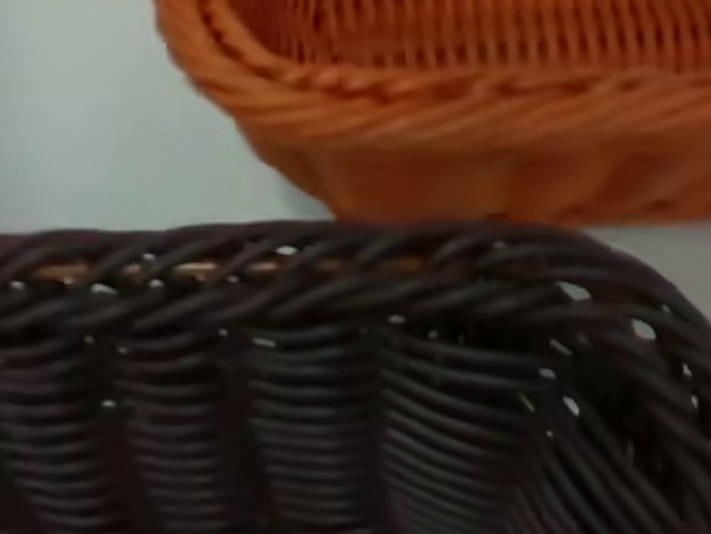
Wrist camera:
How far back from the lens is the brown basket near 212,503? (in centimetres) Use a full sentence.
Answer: In camera coordinates, the brown basket near 212,503 has a depth of 23.7 cm.
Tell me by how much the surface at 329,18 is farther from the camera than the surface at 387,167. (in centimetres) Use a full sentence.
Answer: The surface at 329,18 is more remote from the camera than the surface at 387,167 by 7.4 cm.
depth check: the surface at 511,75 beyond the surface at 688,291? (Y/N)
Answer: N
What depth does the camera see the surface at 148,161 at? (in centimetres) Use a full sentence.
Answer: The range from the camera to the surface at 148,161 is 30.8 cm.
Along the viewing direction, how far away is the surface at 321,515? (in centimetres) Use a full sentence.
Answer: By my estimate, the surface at 321,515 is 24.2 cm from the camera.
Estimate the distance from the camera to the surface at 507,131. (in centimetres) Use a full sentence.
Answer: From where the picture was taken, the surface at 507,131 is about 22.6 cm away.
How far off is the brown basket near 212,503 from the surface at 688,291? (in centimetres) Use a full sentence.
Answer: The direct distance between the surface at 688,291 and the brown basket near 212,503 works out to 12.7 cm.
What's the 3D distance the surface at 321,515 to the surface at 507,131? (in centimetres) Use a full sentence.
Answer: Measured in 3D, the distance from the surface at 321,515 to the surface at 507,131 is 7.9 cm.
